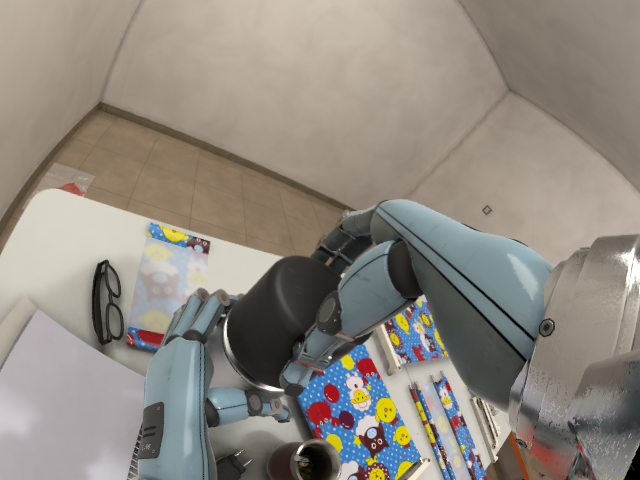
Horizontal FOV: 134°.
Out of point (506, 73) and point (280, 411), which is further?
point (506, 73)

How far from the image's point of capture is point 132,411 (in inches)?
8.85

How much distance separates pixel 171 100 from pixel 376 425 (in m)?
2.345

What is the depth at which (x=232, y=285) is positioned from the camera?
506 millimetres

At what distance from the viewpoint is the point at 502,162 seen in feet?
7.762

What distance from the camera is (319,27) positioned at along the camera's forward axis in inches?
64.81

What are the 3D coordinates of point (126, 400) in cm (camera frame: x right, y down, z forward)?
(-23.0, 19.1, 22.9)

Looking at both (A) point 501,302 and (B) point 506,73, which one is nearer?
(A) point 501,302

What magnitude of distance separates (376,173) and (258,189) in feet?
4.376

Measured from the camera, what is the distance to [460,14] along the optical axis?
166.5 cm

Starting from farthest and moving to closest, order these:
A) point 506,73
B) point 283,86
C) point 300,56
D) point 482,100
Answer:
point 482,100
point 506,73
point 283,86
point 300,56

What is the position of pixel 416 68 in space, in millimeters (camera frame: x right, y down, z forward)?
(882, -1568, 2059)

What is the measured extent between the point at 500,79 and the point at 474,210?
159.3cm

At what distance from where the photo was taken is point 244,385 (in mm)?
194

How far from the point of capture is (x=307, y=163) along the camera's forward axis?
8.486 ft

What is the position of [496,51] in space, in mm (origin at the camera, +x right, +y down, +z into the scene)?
(1758, -1877, 1869)

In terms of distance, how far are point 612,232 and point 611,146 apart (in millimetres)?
725

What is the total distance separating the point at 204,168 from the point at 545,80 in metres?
3.059

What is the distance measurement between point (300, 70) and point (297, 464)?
230.3cm

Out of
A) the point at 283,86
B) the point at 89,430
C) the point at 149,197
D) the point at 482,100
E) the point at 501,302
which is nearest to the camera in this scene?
the point at 501,302

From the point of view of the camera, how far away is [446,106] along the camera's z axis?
2430 mm

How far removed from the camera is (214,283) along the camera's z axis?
480mm
